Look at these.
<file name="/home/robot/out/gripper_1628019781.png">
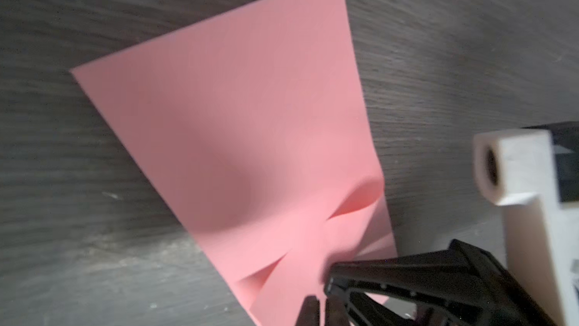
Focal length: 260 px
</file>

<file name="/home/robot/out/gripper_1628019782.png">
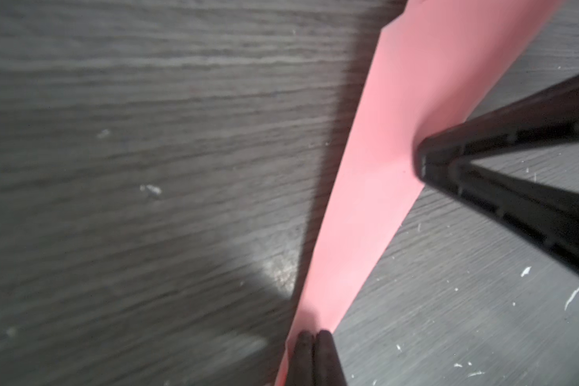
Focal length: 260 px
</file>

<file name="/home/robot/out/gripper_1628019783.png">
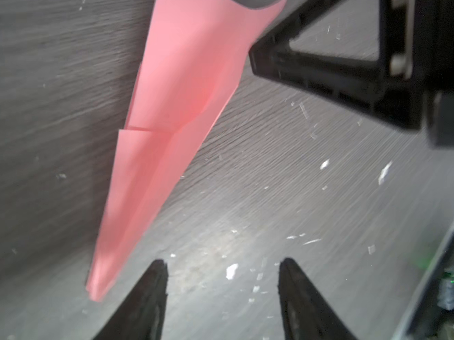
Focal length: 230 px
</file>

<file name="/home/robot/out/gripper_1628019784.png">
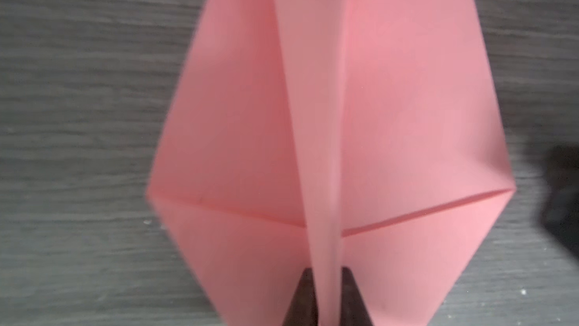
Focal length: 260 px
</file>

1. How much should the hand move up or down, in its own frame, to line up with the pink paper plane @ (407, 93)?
up: 58 mm
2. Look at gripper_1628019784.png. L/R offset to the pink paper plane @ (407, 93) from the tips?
right: 31 mm
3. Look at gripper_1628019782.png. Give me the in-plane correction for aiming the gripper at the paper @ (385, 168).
right: 29 mm, up: 53 mm
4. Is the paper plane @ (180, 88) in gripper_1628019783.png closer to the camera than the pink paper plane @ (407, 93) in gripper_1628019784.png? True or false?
false
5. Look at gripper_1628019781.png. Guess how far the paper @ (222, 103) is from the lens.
99 mm
